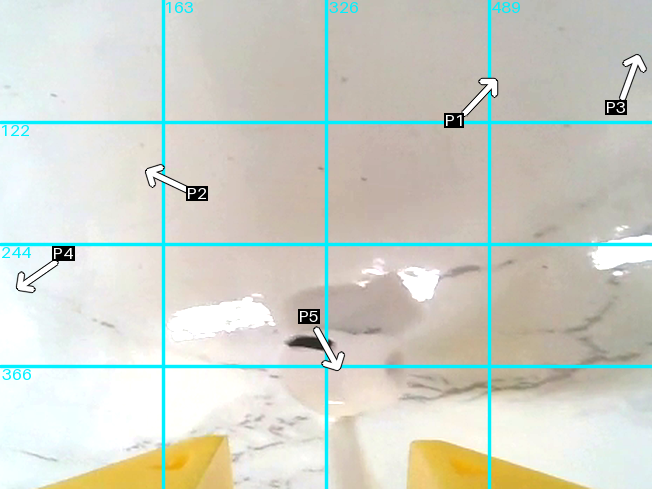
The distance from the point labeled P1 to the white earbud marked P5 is 2.2 inches.
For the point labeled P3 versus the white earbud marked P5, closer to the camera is the point labeled P3.
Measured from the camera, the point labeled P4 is 4.4 inches away.
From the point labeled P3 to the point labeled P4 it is 4.5 inches.
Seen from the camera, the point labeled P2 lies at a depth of 3.6 inches.
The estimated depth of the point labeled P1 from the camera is 3.0 inches.
